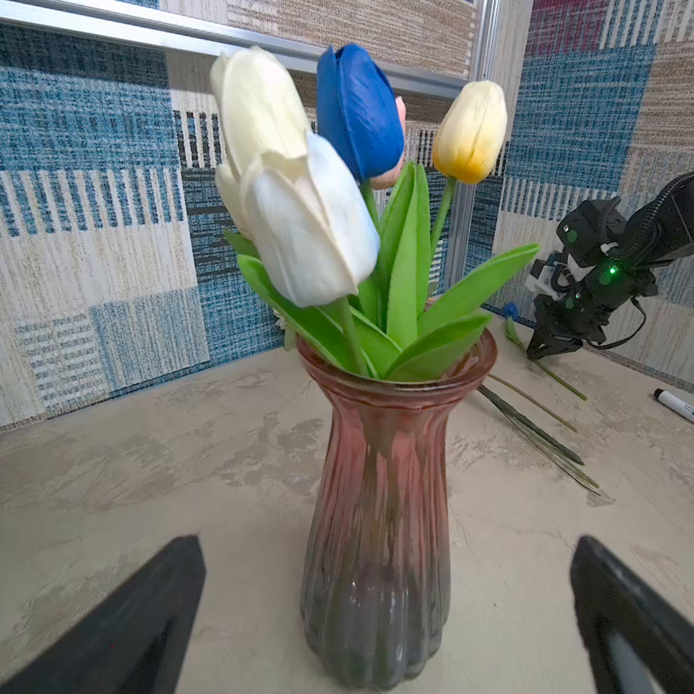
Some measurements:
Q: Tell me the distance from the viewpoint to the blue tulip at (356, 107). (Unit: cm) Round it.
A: Looks like 13 cm.
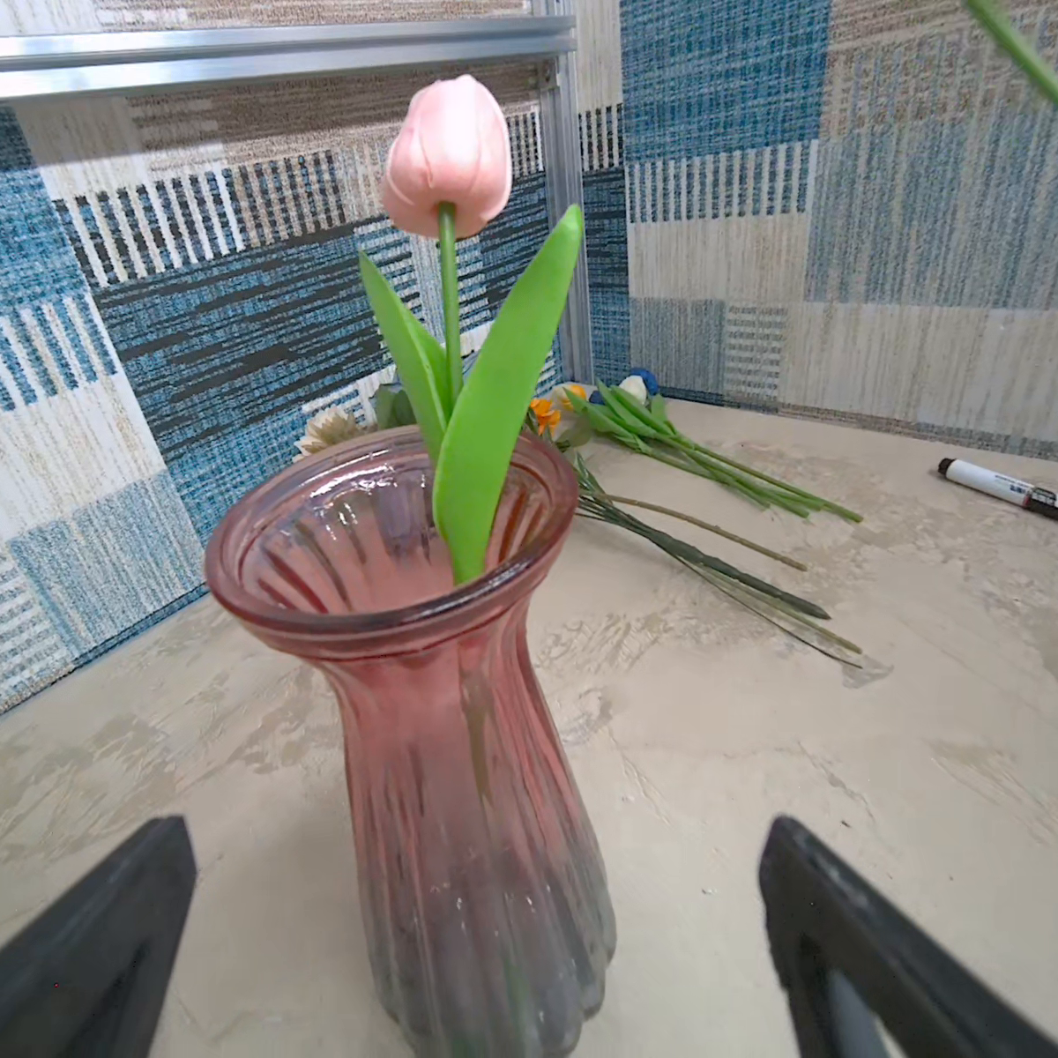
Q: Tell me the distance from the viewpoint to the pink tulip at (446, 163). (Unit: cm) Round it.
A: Looks like 16 cm.
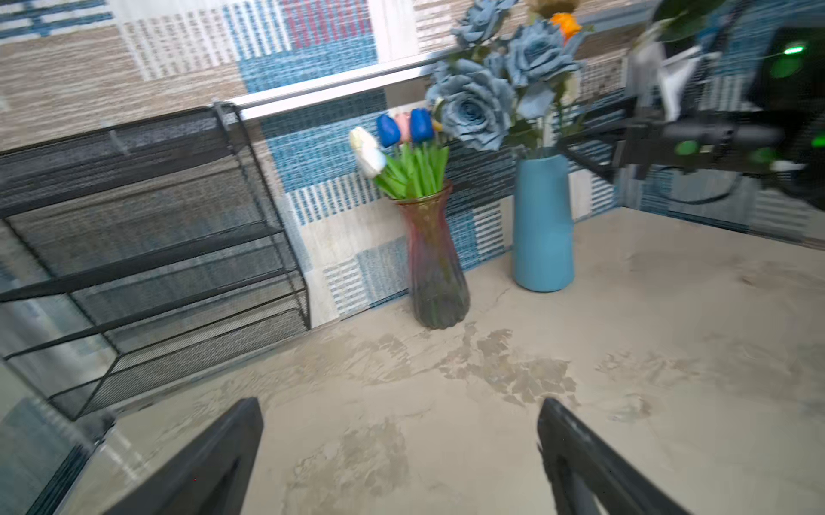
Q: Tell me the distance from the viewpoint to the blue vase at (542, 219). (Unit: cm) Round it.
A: Looks like 45 cm.
